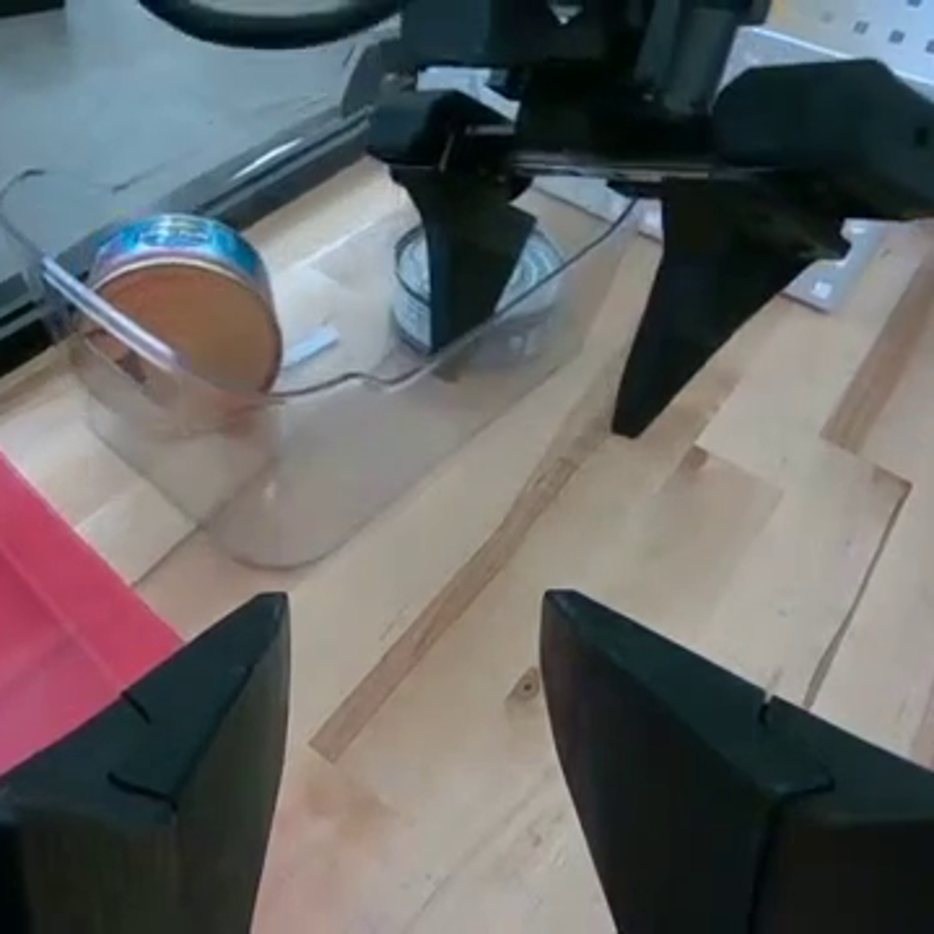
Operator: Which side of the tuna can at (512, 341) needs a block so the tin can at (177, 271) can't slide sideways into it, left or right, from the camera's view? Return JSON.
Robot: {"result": "left"}
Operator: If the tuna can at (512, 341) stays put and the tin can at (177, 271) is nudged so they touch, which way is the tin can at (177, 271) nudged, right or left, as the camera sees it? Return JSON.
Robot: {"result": "right"}
